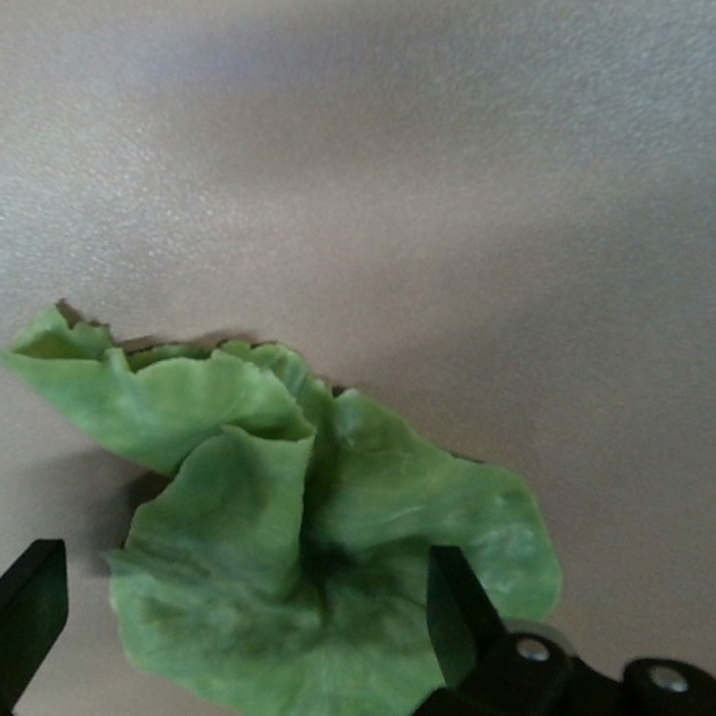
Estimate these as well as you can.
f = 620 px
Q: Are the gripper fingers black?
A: Yes, they're black.
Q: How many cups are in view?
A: There are no cups in view.
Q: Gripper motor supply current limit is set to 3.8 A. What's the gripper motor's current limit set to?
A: 3.8 A
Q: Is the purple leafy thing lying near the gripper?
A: It's green, not purple.
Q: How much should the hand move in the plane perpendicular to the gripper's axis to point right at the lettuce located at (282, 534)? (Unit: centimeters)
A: 0.9 cm right / 2.1 cm up
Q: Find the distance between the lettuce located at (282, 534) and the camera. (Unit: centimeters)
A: 13.8 cm
